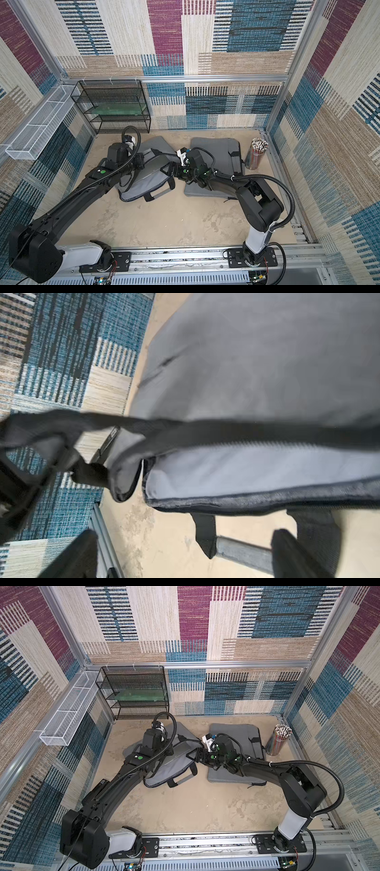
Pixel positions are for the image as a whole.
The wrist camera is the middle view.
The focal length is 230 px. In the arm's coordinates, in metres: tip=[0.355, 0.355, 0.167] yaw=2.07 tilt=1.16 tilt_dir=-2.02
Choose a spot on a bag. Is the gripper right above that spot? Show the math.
Bag: at (302, 337)
Spot straight below the gripper: (339, 532)
Offset right in the image ~ 0.024 m (measured parallel to the ground, though from here the point appears left of the landing spot)
Offset up in the image ~ 0.133 m
Image right, in the arm's axes = (cos(yaw), sin(yaw)) = (cos(2.07), sin(2.07)) = (-0.479, 0.878)
Image up, in the arm's axes = (-sin(yaw), cos(yaw)) = (-0.878, -0.479)
Move = offset right * image right + offset up * image up = 0.024 * (-0.479, 0.878) + 0.133 * (-0.878, -0.479) = (-0.128, -0.043) m
New position = tip + move = (0.355, 0.355) + (-0.128, -0.043) = (0.227, 0.312) m
Length of the move = sqrt((-0.128)**2 + (-0.043)**2) = 0.135 m
Lined up (within 0.02 m)? 0.135 >= 0.02, so no
